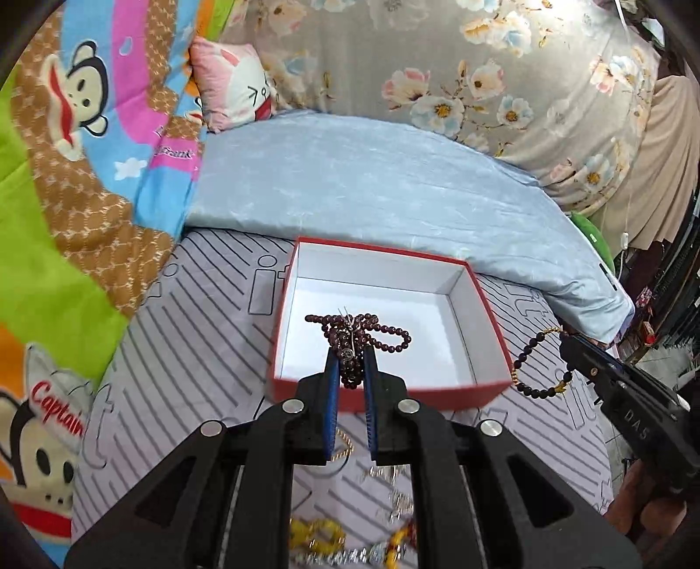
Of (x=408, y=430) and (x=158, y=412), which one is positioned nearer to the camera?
(x=408, y=430)

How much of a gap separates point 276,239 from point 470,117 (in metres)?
1.01

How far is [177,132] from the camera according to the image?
17.79 inches

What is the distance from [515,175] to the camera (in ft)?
3.18

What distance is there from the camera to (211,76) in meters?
0.55

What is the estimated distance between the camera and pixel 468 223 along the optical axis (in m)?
0.51

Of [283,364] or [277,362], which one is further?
[283,364]

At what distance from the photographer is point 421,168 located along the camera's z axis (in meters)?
0.70

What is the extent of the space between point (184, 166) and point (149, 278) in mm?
235

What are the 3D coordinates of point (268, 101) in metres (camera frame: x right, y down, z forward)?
(-0.311, -0.698, 0.824)

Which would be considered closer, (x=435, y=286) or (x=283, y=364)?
(x=283, y=364)

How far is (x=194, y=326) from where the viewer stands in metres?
0.27

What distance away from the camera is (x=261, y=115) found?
0.80 metres

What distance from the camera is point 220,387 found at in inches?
8.95

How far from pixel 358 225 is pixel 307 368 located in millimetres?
237

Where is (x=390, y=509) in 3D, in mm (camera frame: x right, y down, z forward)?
(36, 198, 174)

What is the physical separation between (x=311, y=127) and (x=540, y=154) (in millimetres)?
993

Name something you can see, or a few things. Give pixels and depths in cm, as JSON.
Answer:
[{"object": "striped sheet", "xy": [183, 349], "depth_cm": 24.3}, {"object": "red box", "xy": [490, 315], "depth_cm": 28.1}]
